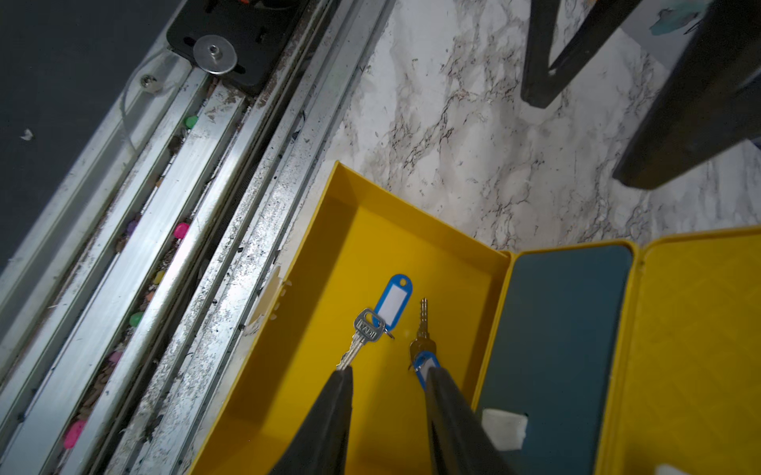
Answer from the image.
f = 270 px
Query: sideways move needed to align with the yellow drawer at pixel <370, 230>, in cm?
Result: left by 1.2 cm
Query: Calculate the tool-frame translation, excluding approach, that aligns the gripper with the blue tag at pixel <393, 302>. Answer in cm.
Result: right by 0.8 cm; down by 6.4 cm
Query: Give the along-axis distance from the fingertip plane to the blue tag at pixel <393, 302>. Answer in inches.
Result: around 4.8 in
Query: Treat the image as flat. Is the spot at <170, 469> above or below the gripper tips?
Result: below
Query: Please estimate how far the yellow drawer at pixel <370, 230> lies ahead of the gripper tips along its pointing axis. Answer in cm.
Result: around 15.1 cm
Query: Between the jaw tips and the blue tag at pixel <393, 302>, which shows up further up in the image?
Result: the blue tag at pixel <393, 302>
